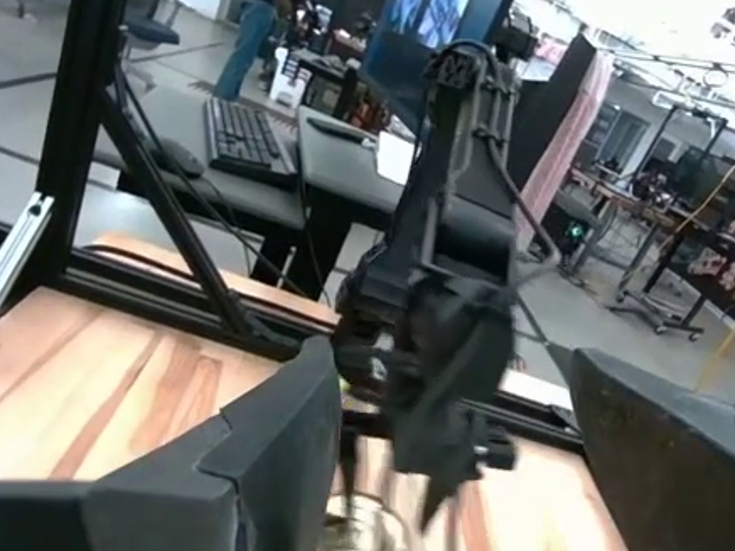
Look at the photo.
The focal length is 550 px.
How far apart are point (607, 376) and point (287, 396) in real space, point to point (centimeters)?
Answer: approximately 5.2 centimeters
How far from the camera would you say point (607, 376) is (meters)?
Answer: approximately 0.087 meters
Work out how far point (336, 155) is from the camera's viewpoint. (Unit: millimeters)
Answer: approximately 1101 millimeters
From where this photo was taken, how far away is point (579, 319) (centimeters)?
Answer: approximately 403.0 centimeters
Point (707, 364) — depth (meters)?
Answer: approximately 4.246 meters
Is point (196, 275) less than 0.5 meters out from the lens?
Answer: no
